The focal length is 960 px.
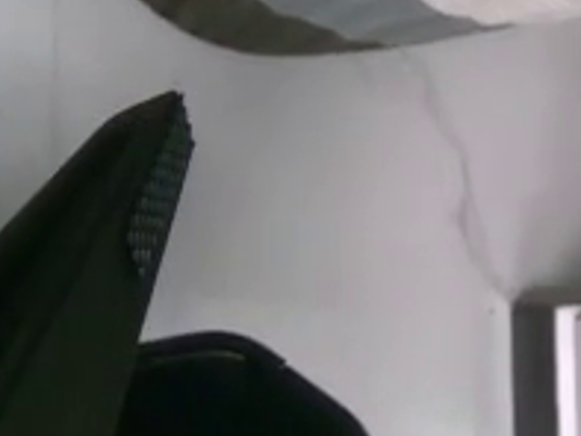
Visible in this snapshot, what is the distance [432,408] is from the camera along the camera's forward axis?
91.2 centimetres

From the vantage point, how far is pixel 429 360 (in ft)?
2.995

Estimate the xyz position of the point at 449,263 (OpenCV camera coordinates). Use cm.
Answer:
(15.6, 4.3, 92.3)

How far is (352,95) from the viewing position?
35.94 inches

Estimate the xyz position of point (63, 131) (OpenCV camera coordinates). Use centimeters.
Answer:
(-18.6, -7.6, 85.6)

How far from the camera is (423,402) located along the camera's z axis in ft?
2.984

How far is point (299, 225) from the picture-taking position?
89.4cm

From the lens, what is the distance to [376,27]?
2.240 ft

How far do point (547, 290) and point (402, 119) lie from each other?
226mm

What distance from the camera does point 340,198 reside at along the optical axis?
904mm

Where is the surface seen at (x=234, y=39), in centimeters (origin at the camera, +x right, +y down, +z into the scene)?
(-4.5, -15.7, 84.6)

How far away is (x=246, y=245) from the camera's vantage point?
0.884m

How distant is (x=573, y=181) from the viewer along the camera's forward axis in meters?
0.957
